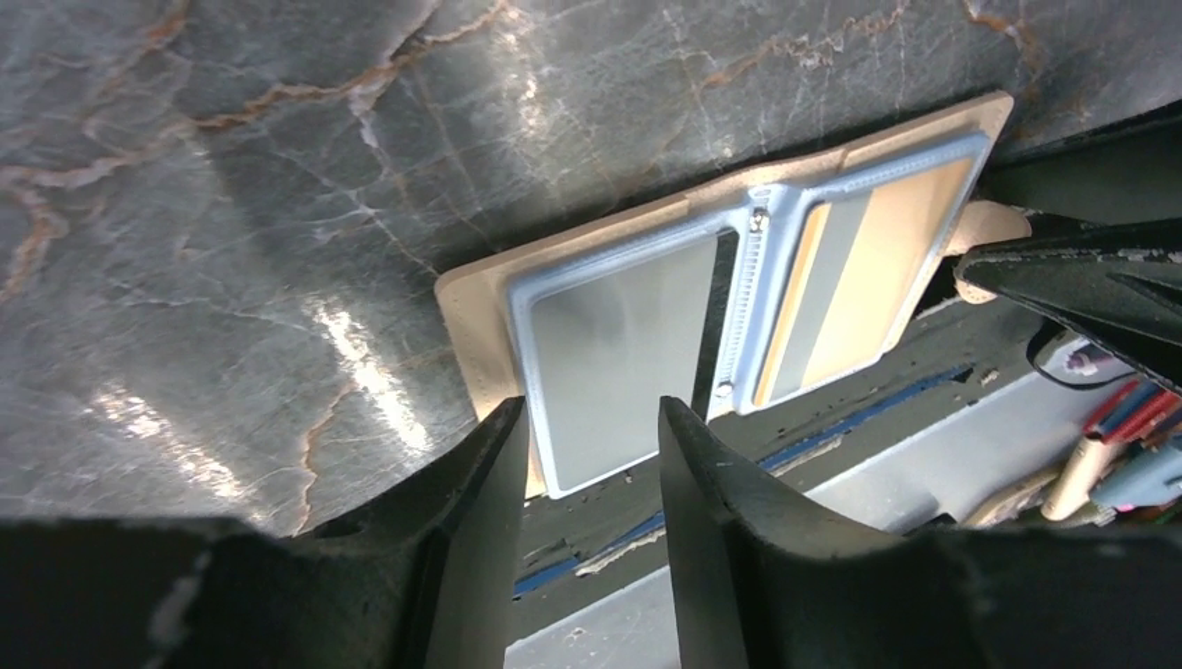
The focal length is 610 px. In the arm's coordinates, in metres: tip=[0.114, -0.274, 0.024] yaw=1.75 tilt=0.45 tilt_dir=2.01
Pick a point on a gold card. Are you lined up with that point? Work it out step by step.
Gold card: at (892, 265)
Where the gripper would land: (576, 383)
Gap right in the picture ≈ 0.104 m
Gap up in the picture ≈ 0.004 m
Picture right, in the arm's axes = (cos(yaw), sin(yaw)) = (cos(1.75), sin(1.75)) = (-0.178, 0.984)
Picture up, in the arm's axes = (-sin(yaw), cos(yaw)) = (-0.984, -0.178)
Move = gap right * picture right + gap up * picture up = 0.104 * (-0.178, 0.984) + 0.004 * (-0.984, -0.178) = (-0.022, 0.102) m
Target = tip + move = (0.114, -0.274) + (-0.022, 0.102) = (0.092, -0.172) m
Distance to move = sqrt((-0.022)^2 + 0.102^2) = 0.104 m
Lined up (within 0.02 m)? 0.104 >= 0.02, so no
